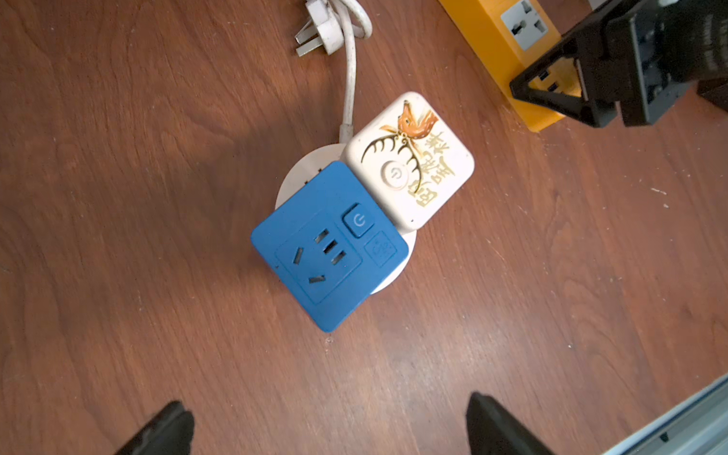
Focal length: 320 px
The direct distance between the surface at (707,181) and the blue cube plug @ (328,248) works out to 42.4 cm.
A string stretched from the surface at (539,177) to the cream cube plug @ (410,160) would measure 18.9 cm.
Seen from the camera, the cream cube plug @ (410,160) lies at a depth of 17.1 cm.
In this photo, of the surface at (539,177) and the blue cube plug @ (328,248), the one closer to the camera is the blue cube plug @ (328,248).
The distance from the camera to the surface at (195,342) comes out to 21.0 cm.
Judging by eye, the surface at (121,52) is 21.3 cm from the camera.
